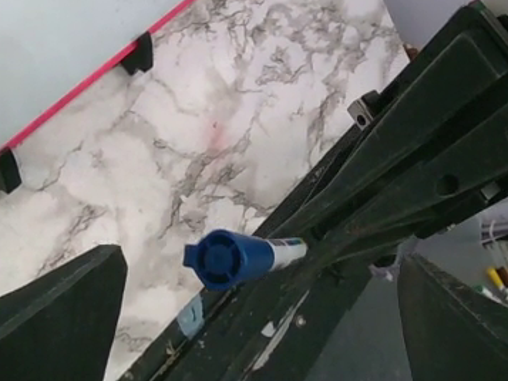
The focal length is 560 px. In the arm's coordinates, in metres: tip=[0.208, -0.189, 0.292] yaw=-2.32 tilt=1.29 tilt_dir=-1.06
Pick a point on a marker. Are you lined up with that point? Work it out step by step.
Marker: pixel (228, 259)
Going straight down, the gripper lands at: (253, 266)
Gap right in the picture ≈ -0.011 m
Gap up in the picture ≈ 0.000 m
Picture right, in the arm's axes = (cos(yaw), sin(yaw)) = (cos(-2.32), sin(-2.32)) = (-0.681, -0.732)
Picture up, in the arm's axes = (-sin(yaw), cos(yaw)) = (0.732, -0.681)
Move = gap right × picture right + gap up × picture up = -0.011 × (-0.681, -0.732) + 0.000 × (0.732, -0.681) = (0.007, 0.008) m
New position = tip + move = (0.208, -0.189) + (0.007, 0.008) = (0.215, -0.181) m
Length of the move = √(0.007² + 0.008²) = 0.011 m
Lined up (within 0.02 m)? 0.011 < 0.02, so yes
